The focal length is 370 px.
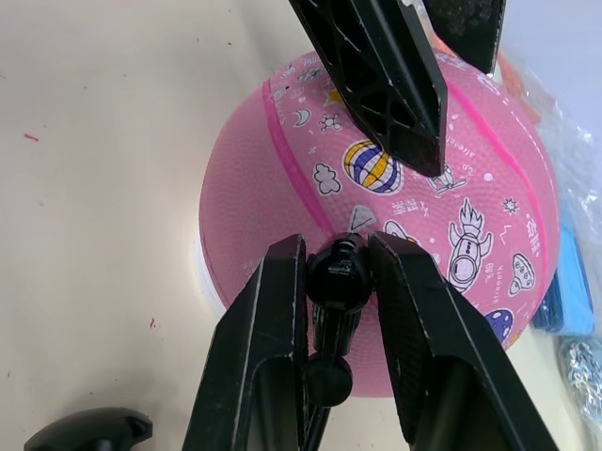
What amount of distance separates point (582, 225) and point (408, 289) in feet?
1.964

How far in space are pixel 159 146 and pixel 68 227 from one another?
0.248 feet

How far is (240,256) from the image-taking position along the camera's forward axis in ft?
0.423

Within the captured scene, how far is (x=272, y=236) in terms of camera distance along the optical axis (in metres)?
0.118

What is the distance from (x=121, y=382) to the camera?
17.9 cm

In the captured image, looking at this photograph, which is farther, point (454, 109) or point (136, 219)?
point (136, 219)

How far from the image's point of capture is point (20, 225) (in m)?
0.175

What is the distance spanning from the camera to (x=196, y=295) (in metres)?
0.215

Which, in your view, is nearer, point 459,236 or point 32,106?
point 459,236

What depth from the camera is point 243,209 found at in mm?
127

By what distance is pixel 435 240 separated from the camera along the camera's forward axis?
10.9 centimetres

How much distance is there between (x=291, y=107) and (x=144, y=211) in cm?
13.0

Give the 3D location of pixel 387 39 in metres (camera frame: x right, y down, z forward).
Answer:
(0.023, -0.047, 0.092)

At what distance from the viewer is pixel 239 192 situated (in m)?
0.129

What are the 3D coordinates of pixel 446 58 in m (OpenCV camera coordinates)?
(0.055, -0.063, 0.135)

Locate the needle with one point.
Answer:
(340, 272)

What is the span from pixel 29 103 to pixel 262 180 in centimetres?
16.3

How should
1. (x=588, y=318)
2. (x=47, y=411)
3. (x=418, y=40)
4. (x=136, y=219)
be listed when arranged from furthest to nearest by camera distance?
(x=588, y=318), (x=136, y=219), (x=47, y=411), (x=418, y=40)
